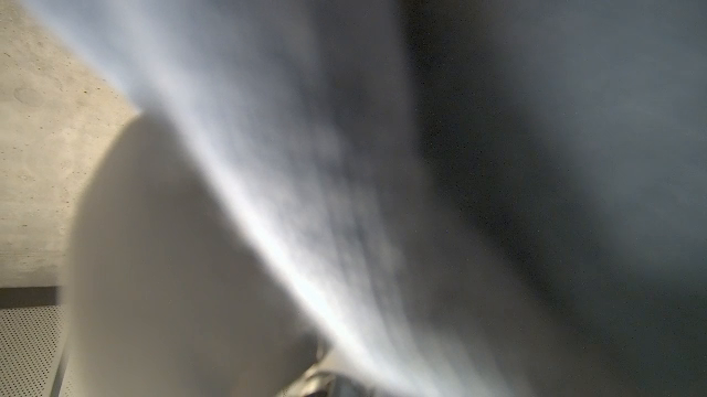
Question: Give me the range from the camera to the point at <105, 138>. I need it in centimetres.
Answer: 76.8

